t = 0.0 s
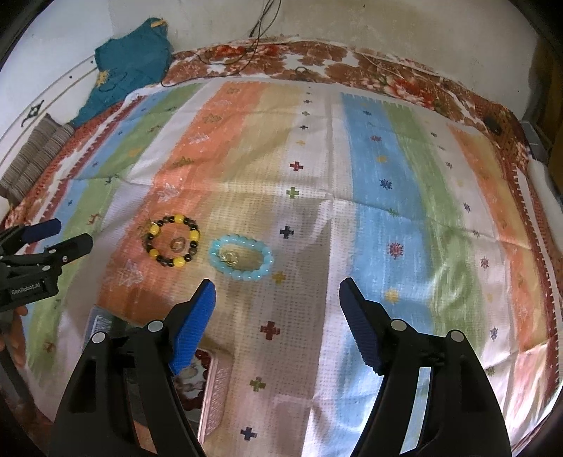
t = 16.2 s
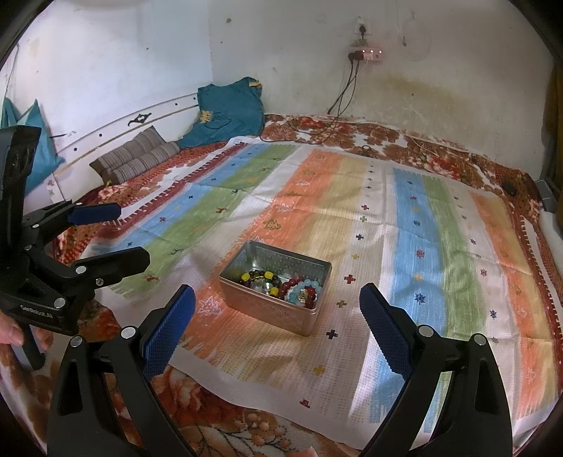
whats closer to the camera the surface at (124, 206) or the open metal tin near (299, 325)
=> the open metal tin near (299, 325)
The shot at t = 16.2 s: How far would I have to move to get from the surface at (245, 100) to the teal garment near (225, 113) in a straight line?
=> approx. 16.6cm
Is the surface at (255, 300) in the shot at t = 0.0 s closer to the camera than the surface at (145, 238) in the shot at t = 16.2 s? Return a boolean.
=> true
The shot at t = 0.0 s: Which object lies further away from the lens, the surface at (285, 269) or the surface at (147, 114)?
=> the surface at (147, 114)
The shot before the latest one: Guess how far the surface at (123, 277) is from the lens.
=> approx. 22.3cm
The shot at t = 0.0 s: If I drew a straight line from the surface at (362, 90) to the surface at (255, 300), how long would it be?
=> approx. 61.0cm
